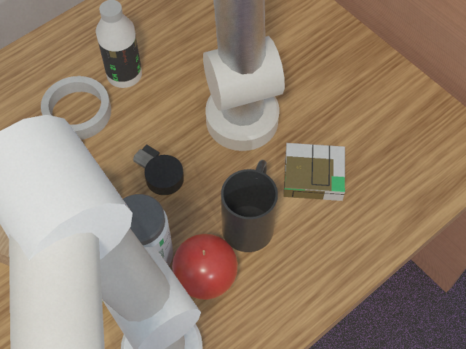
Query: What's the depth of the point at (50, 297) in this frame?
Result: 42.2 cm
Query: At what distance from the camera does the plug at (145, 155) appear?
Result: 100.8 cm
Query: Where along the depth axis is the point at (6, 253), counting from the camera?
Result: 89.7 cm
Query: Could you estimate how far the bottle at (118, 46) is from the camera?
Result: 99.4 cm
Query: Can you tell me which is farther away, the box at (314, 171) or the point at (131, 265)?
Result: the box at (314, 171)
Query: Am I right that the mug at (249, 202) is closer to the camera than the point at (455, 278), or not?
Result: yep
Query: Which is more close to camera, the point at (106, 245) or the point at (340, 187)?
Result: the point at (106, 245)
